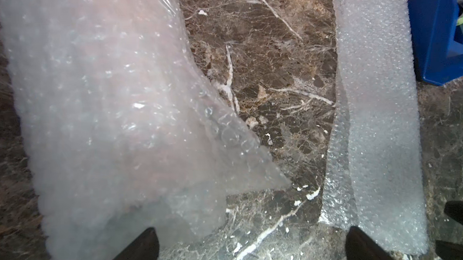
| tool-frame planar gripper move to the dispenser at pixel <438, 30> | right by 30.8 centimetres; up by 6.2 centimetres |
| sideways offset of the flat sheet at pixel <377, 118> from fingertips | right by 18.2 centimetres |
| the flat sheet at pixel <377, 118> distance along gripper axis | 20.2 centimetres |
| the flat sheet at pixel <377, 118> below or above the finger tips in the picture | above |
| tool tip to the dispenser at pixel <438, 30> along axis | 29.9 centimetres |
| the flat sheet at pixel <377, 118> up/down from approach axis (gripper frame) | down by 4.0 centimetres |
